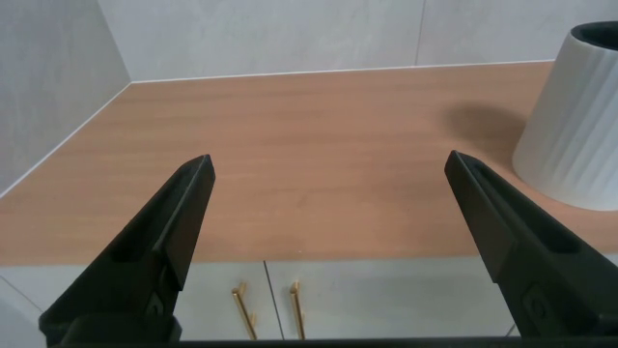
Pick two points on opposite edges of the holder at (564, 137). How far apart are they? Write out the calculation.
Actual size ≈ 21.2 cm
Endpoints: (564, 41), (564, 202)
Size in pixels = 202 − 41 = 161 px
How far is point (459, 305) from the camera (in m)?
0.487
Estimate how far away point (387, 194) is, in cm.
46.3
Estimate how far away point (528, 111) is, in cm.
64.3
